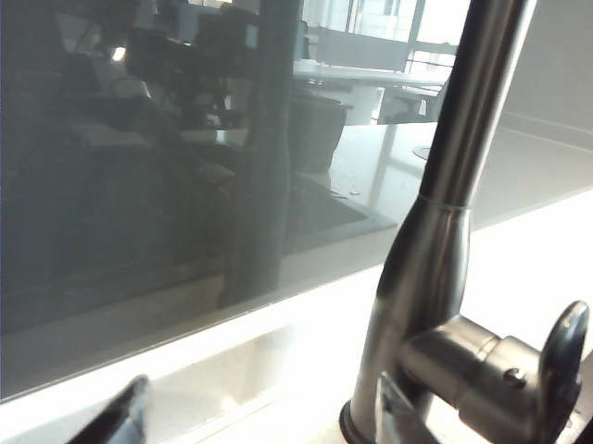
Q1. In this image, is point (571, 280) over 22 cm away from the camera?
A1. yes

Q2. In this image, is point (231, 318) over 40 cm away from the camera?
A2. no

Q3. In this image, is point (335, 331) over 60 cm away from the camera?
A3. no

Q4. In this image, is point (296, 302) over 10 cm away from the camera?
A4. yes

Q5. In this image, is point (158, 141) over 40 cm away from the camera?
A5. no

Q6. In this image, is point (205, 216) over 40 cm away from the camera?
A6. no

